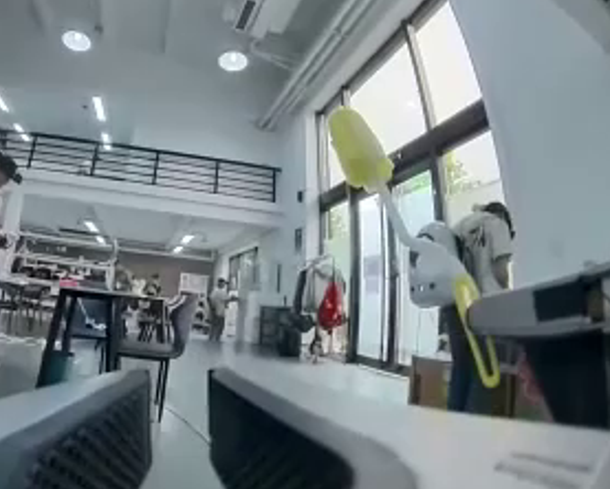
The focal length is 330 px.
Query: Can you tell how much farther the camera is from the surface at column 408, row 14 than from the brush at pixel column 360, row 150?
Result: 350 cm.
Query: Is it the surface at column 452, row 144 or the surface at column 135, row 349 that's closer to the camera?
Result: The surface at column 135, row 349.
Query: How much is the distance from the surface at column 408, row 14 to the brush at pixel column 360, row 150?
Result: 466 cm.
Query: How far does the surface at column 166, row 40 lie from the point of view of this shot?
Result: 517 cm.
